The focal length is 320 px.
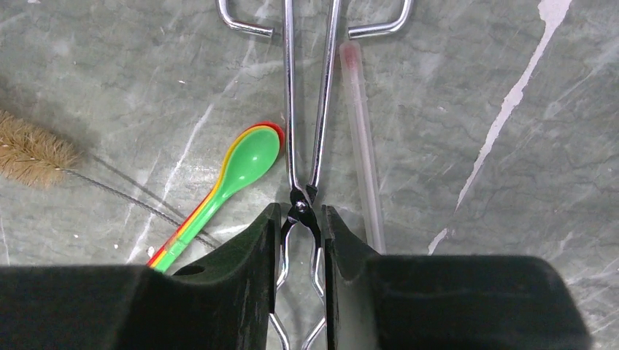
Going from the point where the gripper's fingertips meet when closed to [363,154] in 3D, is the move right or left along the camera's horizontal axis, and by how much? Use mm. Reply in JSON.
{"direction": "right", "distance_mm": 27}

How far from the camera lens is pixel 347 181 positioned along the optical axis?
0.480 feet

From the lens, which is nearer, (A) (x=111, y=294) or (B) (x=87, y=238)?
(A) (x=111, y=294)

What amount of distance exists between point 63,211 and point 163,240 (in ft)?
0.19

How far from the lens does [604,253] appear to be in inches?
5.73

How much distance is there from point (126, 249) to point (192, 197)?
0.175ft

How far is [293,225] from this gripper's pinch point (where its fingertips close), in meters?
0.009

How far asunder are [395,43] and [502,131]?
5.9 cm

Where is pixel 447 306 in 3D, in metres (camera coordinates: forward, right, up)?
(0.032, 0.013, -0.013)

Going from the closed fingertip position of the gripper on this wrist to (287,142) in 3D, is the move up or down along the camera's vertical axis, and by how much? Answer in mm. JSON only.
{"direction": "up", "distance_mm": 33}

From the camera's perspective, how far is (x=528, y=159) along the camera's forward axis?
0.14m

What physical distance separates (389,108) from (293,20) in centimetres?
5.3

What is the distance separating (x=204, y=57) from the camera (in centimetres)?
13.5

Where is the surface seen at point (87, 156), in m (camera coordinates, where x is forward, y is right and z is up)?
(0.156, -0.113, 0.009)

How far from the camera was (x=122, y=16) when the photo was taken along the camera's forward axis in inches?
5.23

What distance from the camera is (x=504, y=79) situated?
0.13m

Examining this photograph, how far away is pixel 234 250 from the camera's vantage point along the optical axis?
0.09m

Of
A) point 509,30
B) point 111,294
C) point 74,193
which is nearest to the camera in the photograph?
point 111,294

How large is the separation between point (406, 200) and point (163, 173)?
0.12m

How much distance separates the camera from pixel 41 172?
149mm

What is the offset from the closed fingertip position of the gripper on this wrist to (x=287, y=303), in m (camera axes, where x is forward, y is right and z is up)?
(0.023, -0.009, -0.052)

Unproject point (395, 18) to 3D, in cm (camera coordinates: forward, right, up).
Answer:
(12.3, 3.1, 6.1)

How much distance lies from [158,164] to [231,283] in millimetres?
111

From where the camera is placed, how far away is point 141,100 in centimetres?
14.4

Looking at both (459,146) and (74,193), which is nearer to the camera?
(459,146)

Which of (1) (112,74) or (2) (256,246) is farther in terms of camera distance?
(1) (112,74)

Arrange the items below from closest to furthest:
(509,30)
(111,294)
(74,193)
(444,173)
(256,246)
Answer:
(111,294)
(256,246)
(509,30)
(444,173)
(74,193)
